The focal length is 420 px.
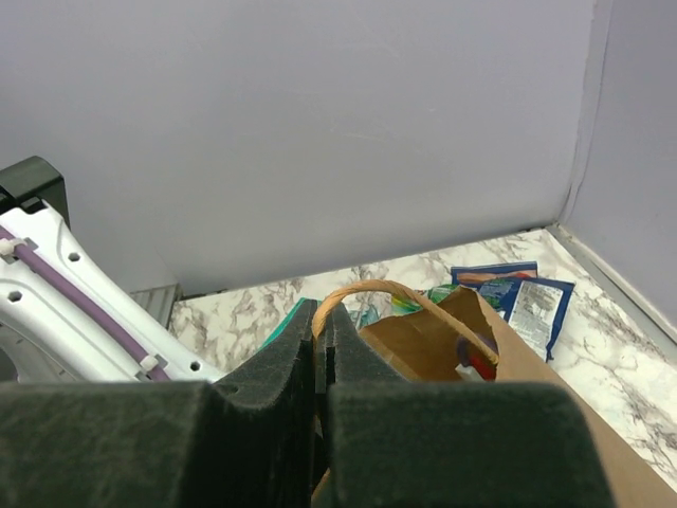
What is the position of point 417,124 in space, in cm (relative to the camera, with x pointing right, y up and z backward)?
(12.0, 20.4, -64.6)

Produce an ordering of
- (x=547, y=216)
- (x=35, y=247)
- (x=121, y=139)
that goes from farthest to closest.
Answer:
(x=547, y=216) → (x=121, y=139) → (x=35, y=247)

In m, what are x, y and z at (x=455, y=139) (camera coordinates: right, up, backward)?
(0.185, 0.188, -0.670)

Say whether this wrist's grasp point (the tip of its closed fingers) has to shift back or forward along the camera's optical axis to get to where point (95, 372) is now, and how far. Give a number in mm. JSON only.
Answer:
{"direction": "forward", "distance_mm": 71}

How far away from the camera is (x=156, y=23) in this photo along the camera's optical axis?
1.712 ft

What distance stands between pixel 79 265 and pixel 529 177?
0.707 m

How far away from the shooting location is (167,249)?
73.5cm

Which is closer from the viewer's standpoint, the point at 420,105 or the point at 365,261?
the point at 420,105

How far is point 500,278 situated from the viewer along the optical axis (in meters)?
0.623

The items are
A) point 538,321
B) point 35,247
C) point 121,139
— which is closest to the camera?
point 35,247

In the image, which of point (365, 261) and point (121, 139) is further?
point (365, 261)

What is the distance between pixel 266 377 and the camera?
80 millimetres

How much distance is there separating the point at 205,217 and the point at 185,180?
73 mm

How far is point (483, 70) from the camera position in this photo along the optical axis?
2.011 ft

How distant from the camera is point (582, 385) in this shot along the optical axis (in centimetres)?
52.0

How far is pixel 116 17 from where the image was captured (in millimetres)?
512

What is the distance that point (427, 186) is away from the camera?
0.716 meters

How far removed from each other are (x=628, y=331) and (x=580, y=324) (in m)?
0.061

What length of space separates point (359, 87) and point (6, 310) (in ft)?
1.688

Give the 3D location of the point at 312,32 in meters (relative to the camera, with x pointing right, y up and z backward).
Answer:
(-0.037, 0.298, -0.551)

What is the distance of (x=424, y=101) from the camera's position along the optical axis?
2.055 ft

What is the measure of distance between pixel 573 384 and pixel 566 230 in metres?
0.355

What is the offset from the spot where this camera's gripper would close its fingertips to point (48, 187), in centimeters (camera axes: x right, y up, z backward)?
(-16.6, 5.9, -9.5)

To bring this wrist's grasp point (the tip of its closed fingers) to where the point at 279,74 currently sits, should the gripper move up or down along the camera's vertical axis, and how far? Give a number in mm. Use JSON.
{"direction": "up", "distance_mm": 270}

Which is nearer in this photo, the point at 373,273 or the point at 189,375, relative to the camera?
the point at 189,375

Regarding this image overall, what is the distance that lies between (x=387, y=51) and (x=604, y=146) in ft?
1.221

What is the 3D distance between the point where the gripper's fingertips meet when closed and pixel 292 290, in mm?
594
